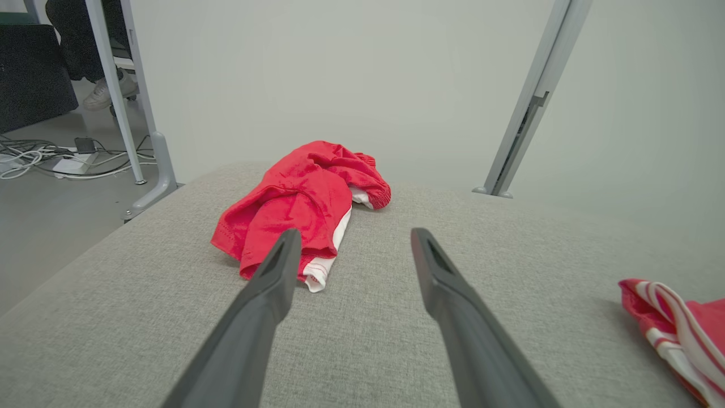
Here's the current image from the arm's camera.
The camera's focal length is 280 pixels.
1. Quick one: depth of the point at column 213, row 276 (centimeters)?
Maybe 23.2 centimeters.
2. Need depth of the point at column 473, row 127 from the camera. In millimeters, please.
That's 715 millimeters.
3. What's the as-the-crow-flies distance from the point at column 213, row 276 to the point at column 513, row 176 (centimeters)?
The distance is about 77.8 centimeters.
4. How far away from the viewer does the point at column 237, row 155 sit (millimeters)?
840 millimeters or so.
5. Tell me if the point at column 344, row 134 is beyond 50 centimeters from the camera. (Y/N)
Y
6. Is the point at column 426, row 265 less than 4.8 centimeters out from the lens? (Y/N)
N
